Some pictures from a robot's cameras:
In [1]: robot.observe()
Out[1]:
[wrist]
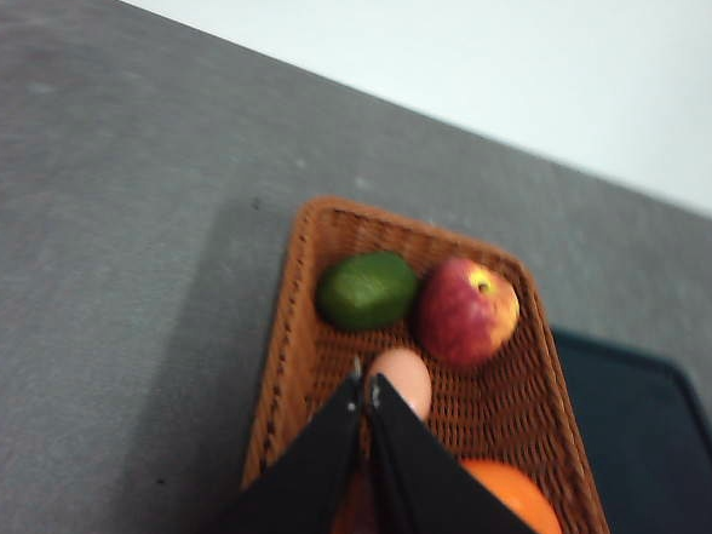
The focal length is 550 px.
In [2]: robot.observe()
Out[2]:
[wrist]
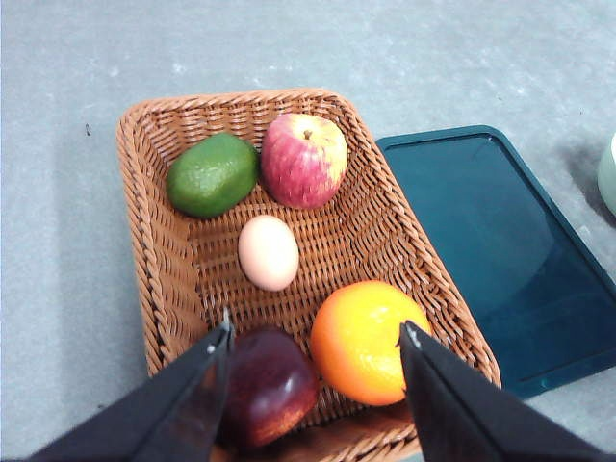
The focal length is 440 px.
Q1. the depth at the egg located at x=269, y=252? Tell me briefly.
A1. Around 0.308 m.

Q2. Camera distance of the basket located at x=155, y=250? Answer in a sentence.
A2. The basket located at x=155, y=250 sits about 0.280 m away.

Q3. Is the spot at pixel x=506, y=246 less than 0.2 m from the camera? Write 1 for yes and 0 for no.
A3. 0

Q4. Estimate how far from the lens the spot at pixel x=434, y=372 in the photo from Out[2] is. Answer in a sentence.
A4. The spot at pixel x=434, y=372 in the photo from Out[2] sits about 0.096 m away.

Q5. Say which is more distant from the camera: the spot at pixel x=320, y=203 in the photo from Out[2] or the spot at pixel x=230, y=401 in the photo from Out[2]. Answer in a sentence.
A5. I think the spot at pixel x=320, y=203 in the photo from Out[2].

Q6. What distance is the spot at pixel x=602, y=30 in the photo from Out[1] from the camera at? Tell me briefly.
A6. Roughly 0.653 m from the viewpoint.

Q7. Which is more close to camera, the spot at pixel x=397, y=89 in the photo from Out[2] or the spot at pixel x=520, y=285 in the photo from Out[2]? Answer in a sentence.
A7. The spot at pixel x=520, y=285 in the photo from Out[2] is closest.

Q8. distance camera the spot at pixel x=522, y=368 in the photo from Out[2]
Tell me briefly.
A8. Approximately 0.340 m.

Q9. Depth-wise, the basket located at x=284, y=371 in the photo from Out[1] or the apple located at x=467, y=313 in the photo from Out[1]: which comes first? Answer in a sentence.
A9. It's the basket.

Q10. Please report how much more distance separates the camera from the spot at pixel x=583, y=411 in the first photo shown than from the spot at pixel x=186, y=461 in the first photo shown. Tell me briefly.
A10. Looks like 0.123 m.

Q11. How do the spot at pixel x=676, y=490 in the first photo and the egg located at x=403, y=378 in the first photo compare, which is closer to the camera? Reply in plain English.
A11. Looks like the egg located at x=403, y=378 in the first photo.

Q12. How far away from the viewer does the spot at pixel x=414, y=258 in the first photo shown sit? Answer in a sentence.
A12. I'd estimate 0.446 m.

